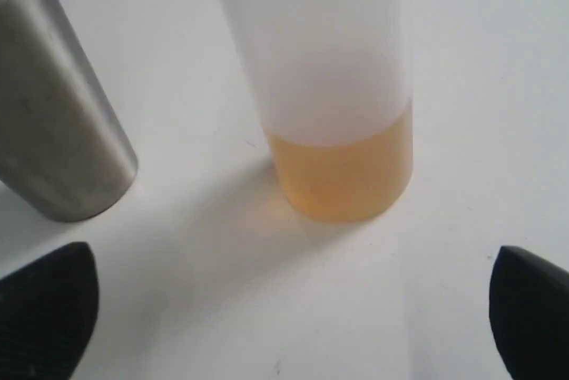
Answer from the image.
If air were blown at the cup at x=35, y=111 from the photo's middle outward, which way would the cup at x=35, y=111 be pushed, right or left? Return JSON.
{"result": "left"}

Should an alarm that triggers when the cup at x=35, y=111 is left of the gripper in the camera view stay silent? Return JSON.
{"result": "no"}

